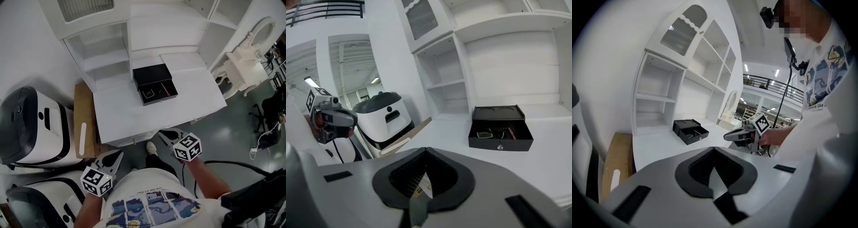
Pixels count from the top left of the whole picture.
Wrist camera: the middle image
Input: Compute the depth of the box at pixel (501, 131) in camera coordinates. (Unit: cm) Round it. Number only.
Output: 32
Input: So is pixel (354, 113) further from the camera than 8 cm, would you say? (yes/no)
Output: Yes
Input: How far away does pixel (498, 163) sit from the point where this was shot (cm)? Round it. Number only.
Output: 21
